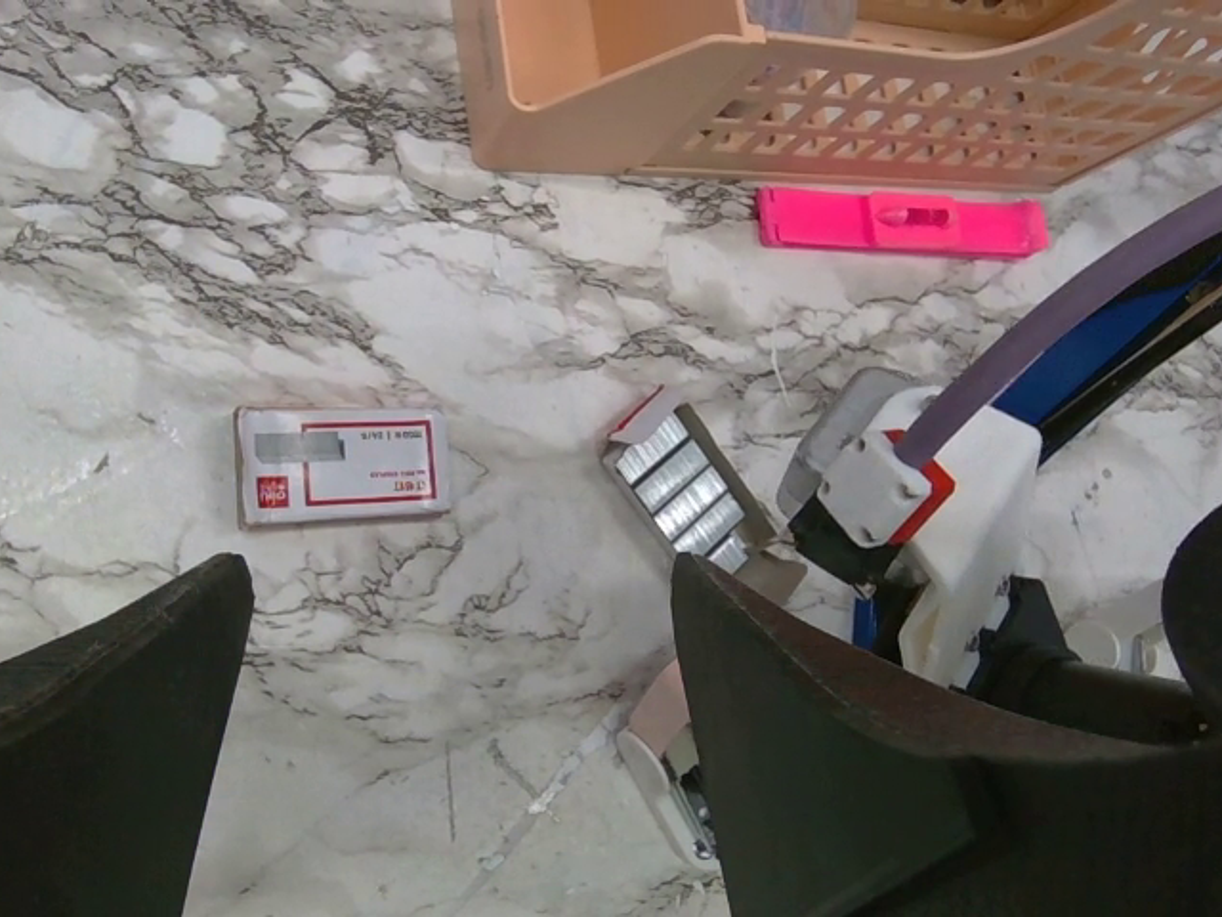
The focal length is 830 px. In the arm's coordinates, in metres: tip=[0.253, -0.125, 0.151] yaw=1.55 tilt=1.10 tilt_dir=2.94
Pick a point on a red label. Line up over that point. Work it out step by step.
Red label: at (273, 482)
Spot straight below the gripper: (338, 601)
Gap right in the picture: about -0.025 m
Gap up in the picture: about 0.035 m
Picture right, in the arm's axes = (cos(yaw), sin(yaw)) = (cos(1.55), sin(1.55)) = (0.021, 1.000)
Picture up, in the arm's axes = (-sin(yaw), cos(yaw)) = (-1.000, 0.021)
Move = gap right * picture right + gap up * picture up = -0.025 * (0.021, 1.000) + 0.035 * (-1.000, 0.021) = (-0.036, -0.024) m
New position = tip + move = (0.253, -0.125) + (-0.036, -0.024) = (0.217, -0.149) m
Length of the move = sqrt((-0.036)^2 + (-0.024)^2) = 0.043 m
Already lined up (within 0.02 m)? 0.043 >= 0.02, so no
